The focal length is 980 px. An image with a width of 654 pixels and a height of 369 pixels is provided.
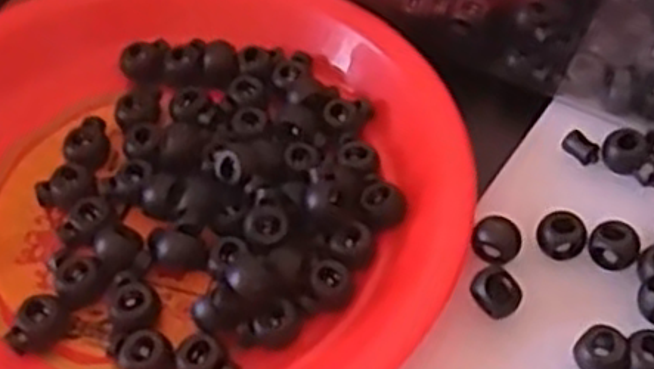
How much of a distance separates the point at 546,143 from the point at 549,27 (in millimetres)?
50

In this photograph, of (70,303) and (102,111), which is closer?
(70,303)

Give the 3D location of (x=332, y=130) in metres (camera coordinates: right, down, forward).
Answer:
(0.003, -0.022, 0.391)

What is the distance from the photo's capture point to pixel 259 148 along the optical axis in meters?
0.38

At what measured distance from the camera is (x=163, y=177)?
1.224ft

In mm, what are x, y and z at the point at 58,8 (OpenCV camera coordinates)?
(-114, -75, 420)

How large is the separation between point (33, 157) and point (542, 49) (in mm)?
212

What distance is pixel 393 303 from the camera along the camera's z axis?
339mm

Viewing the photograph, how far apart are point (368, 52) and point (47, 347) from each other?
6.68 inches

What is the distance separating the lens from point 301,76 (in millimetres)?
405

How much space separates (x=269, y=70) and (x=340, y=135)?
0.148 ft

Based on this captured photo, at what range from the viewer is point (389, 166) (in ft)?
1.28

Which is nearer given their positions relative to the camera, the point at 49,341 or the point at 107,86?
the point at 49,341

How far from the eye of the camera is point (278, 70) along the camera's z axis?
0.41 metres

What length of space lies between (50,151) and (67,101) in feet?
0.08

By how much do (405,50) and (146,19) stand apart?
11.4 cm

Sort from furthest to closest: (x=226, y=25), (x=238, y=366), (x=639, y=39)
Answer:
(x=226, y=25)
(x=639, y=39)
(x=238, y=366)

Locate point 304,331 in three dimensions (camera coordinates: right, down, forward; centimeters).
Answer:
(-0.8, 5.2, 34.8)

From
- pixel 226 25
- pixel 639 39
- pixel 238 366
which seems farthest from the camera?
pixel 226 25

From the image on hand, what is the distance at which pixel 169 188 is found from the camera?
1.204 ft

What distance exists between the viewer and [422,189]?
36.6 centimetres

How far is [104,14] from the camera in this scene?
42.2cm
